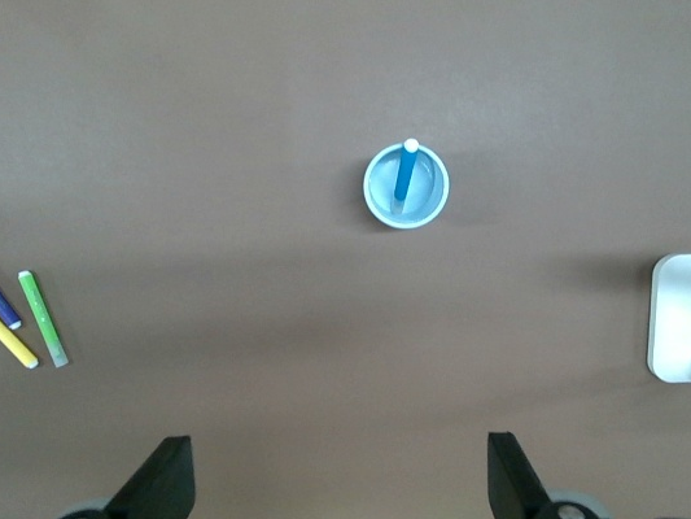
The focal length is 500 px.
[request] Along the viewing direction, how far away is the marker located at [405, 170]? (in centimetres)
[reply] 54.4 cm.
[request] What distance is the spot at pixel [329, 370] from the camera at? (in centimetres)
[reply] 67.0 cm.
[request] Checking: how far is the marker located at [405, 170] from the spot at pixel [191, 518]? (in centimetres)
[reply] 57.4 cm.
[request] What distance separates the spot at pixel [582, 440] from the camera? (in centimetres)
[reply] 65.9 cm.
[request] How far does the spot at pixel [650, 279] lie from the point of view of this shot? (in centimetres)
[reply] 61.7 cm.
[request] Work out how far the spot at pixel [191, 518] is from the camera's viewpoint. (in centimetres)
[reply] 72.2 cm.
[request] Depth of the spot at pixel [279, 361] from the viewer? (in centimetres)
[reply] 67.4 cm.
